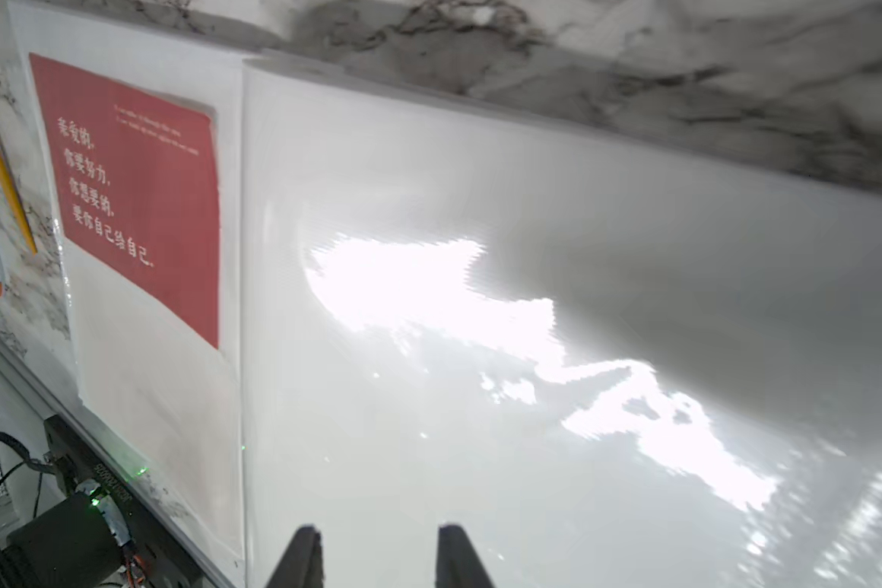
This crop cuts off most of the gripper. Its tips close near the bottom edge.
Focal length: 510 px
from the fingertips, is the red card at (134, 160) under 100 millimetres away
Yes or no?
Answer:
no
